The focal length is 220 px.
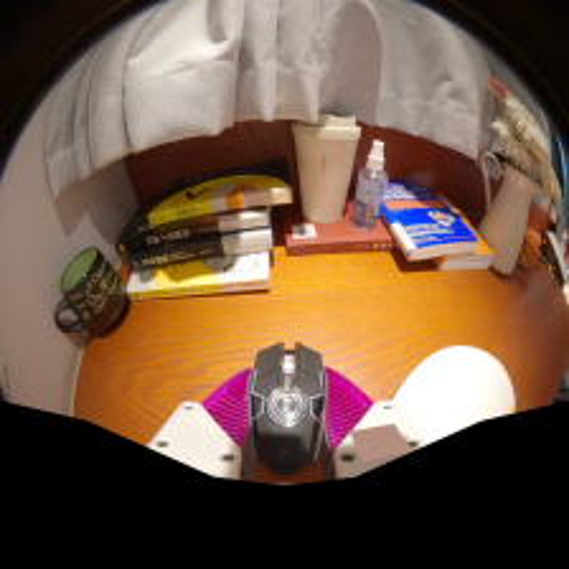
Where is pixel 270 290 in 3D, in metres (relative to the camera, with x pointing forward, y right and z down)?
(0.279, -0.018, 0.009)

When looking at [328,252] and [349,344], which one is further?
[328,252]

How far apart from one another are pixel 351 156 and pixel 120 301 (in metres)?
0.370

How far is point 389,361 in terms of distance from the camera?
0.671 feet

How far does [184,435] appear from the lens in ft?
0.225

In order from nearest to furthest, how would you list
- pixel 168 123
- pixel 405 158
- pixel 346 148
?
pixel 168 123 < pixel 346 148 < pixel 405 158

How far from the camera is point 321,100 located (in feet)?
0.582

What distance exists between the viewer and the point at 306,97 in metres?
0.157

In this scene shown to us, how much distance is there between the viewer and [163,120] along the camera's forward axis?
11.6 centimetres

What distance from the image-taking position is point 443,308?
0.242m

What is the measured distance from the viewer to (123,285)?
0.257 metres

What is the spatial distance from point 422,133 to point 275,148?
26.5cm

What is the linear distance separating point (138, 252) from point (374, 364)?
13.20 inches

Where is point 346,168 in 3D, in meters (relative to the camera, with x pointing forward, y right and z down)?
(0.264, 0.083, -0.155)

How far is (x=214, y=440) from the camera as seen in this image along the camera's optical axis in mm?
69

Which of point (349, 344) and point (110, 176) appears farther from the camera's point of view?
point (110, 176)

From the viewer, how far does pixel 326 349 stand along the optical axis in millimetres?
222

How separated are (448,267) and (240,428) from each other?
0.359 meters

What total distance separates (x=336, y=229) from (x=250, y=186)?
140 mm

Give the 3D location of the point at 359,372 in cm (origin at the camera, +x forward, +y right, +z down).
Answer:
(20.2, 7.5, 8.8)

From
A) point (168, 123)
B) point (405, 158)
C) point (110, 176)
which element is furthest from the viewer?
point (405, 158)

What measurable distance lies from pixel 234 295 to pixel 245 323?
45 millimetres

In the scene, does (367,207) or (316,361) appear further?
(367,207)
